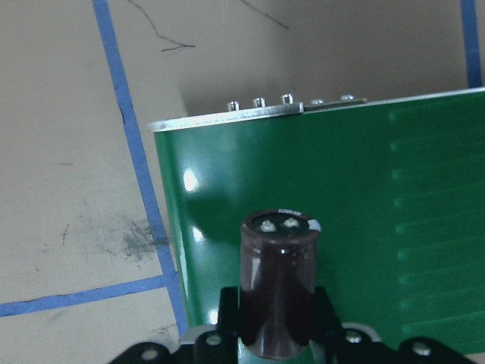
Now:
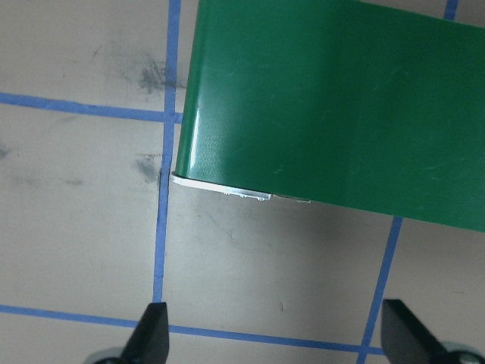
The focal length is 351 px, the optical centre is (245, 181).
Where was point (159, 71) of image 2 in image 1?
[143, 232]
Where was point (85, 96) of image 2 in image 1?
[67, 285]
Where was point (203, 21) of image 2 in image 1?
[172, 191]
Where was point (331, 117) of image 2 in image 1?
[377, 253]
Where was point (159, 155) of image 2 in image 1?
[173, 324]
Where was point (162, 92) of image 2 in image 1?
[154, 253]
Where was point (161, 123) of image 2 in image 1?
[164, 289]
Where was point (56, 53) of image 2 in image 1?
[21, 248]
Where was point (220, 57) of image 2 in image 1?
[208, 226]
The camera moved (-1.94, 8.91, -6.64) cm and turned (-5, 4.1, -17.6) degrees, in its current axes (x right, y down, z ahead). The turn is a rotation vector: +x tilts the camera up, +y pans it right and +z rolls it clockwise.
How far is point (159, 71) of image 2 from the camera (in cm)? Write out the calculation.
Match in image 1: (143, 232)
Lens distortion: small
Corrected for the turn = (143, 232) rotated by (5, -4.1, 17.6) degrees = (110, 165)
Parallax in y = 165 - 71 = 94 px
Pixels from centre = 165 - 181 = -16 px
Depth = (focal length * move down - pixels from centre * move ahead) / parallax = (351 * 8.91 - (-16) * (-6.64)) / 94 = (3127.41 - 106.24) / 94 = 3021.17 / 94 = 32.1 cm
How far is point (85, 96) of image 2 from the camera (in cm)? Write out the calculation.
Match in image 1: (67, 285)
Lens distortion: small
Corrected for the turn = (67, 285) rotated by (5, -4.1, 17.6) degrees = (18, 193)
Parallax in y = 193 - 96 = 97 px
Pixels from centre = 193 - 181 = 12 px
Depth = (focal length * move down - pixels from centre * move ahead) / parallax = (351 * 8.91 - 12 * (-6.64)) / 97 = (3127.41 - (-79.68)) / 97 = 3207.09 / 97 = 33.1 cm
